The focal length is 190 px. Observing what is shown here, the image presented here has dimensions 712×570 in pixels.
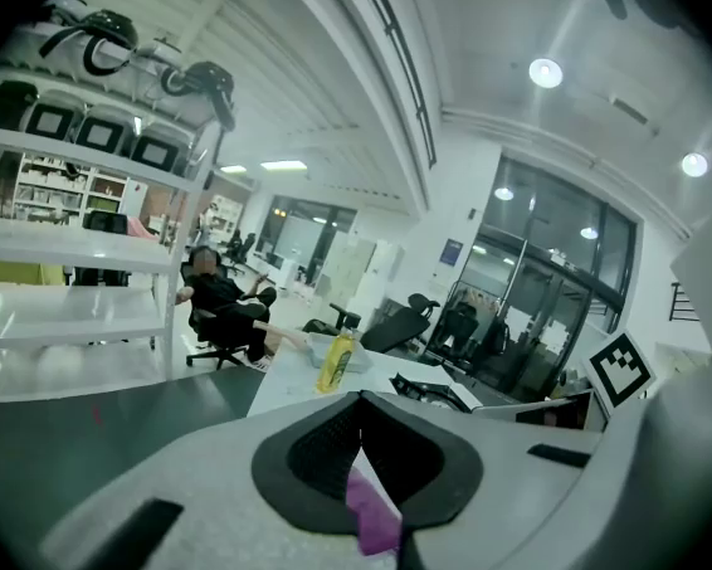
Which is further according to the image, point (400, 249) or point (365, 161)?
point (400, 249)

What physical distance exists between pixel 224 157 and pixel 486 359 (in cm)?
703.1

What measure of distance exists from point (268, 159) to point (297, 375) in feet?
14.596

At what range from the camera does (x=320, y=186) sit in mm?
4547

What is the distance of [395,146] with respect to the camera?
1.777m

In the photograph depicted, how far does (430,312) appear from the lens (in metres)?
1.416

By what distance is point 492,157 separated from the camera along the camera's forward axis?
2.937m

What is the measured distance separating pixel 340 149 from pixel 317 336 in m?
2.957

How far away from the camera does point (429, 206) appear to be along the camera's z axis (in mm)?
3349

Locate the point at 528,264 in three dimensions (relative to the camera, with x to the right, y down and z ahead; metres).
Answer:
(3.113, -0.418, 2.756)

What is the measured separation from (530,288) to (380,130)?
135.62 inches

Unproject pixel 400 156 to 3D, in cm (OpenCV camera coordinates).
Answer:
(50.1, -146.5, 193.9)

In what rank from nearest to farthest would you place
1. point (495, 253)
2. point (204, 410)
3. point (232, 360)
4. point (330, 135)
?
point (204, 410)
point (232, 360)
point (330, 135)
point (495, 253)

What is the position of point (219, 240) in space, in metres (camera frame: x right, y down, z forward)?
(-3.793, -1.284, 4.633)

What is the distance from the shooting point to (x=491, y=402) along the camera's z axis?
7.453 feet

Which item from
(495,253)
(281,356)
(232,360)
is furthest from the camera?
(495,253)

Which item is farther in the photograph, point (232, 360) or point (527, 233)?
point (527, 233)

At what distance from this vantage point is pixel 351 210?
439.9 centimetres

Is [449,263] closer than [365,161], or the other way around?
[365,161]

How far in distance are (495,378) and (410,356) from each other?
5.584 ft

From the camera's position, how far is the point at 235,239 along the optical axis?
4.331m

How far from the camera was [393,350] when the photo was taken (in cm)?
297.7

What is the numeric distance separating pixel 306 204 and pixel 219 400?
16.470 ft
